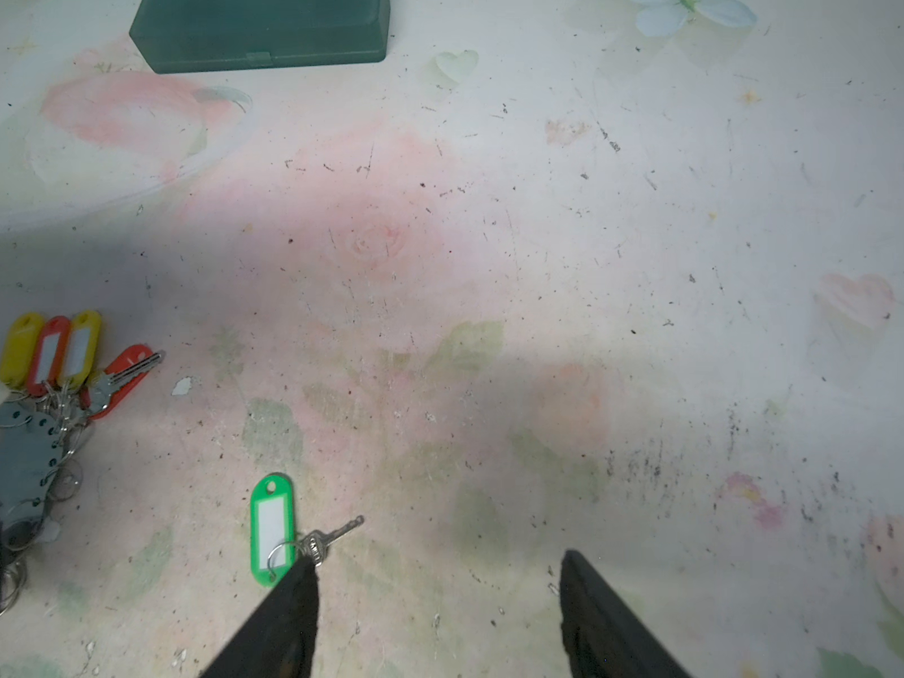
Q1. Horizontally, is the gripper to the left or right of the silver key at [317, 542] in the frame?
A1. right

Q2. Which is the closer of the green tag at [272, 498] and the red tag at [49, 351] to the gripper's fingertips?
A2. the green tag

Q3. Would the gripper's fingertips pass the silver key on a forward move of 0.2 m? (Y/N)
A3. Y

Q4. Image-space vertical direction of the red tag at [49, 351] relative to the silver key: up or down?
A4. up

